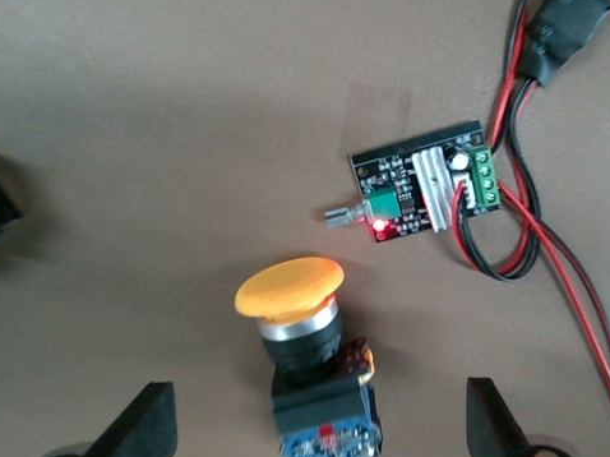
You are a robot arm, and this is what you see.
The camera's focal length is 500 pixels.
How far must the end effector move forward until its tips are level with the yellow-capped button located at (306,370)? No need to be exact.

1 cm.

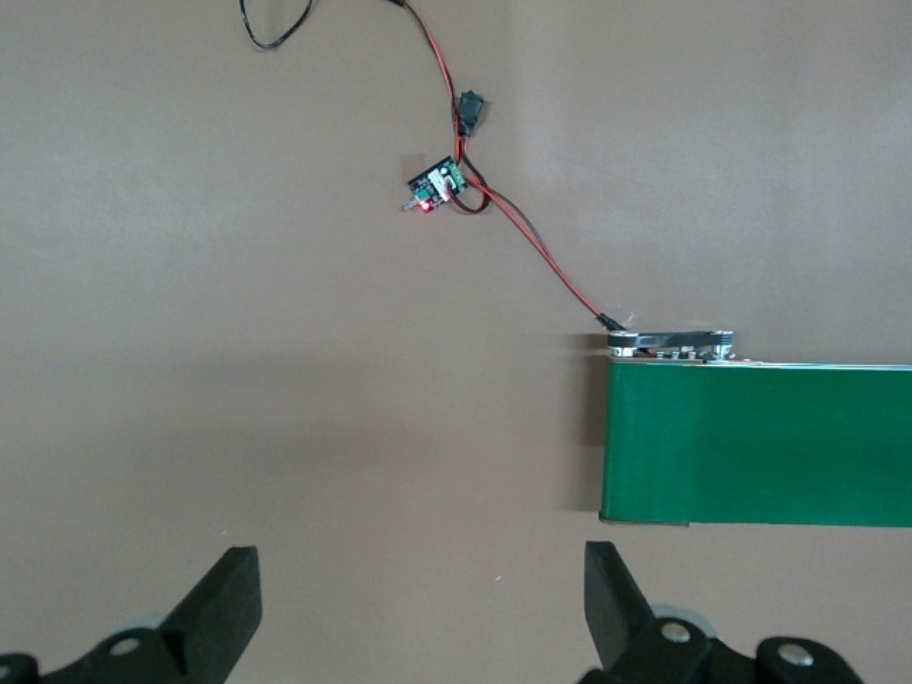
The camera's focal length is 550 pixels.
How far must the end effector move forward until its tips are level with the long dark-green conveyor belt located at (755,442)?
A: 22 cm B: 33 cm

B

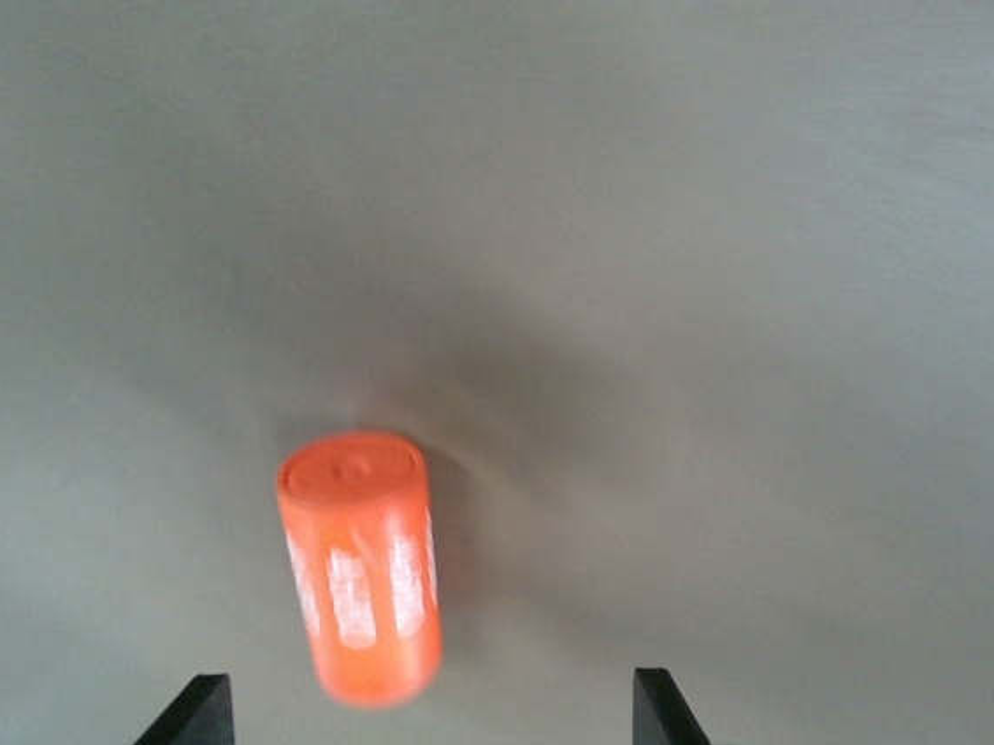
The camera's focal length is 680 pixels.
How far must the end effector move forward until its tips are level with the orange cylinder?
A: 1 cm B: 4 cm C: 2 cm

B

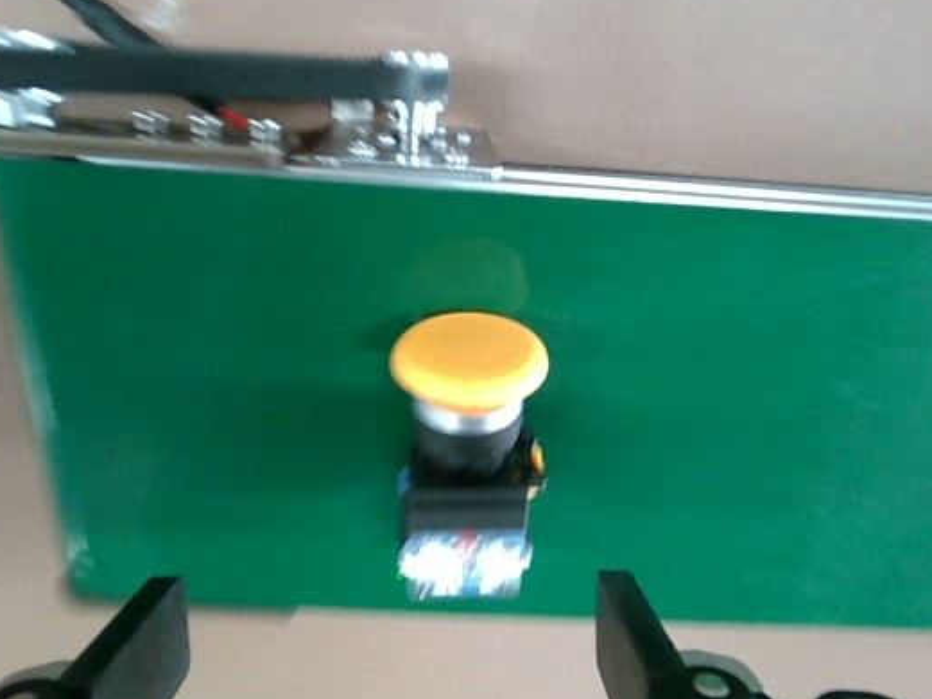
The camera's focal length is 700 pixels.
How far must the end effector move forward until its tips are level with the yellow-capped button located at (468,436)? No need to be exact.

2 cm.

